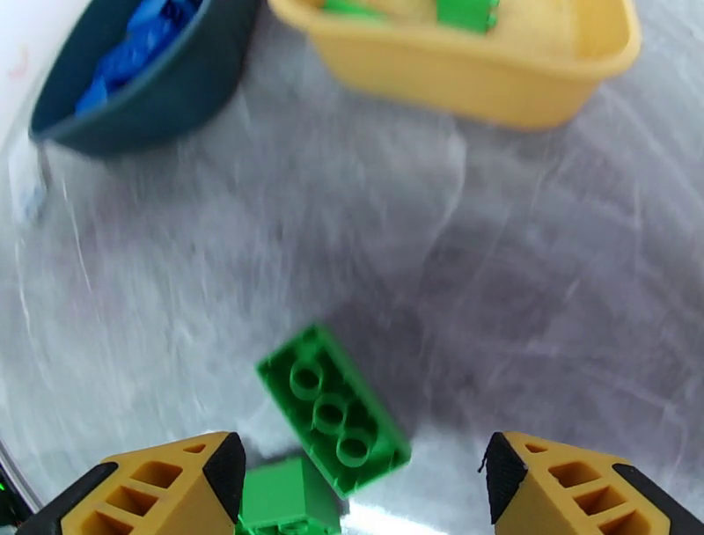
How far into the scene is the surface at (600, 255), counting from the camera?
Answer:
~142 millimetres
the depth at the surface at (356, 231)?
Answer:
~164 millimetres
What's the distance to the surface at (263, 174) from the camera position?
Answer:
~178 millimetres
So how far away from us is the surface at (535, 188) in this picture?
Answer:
~153 millimetres
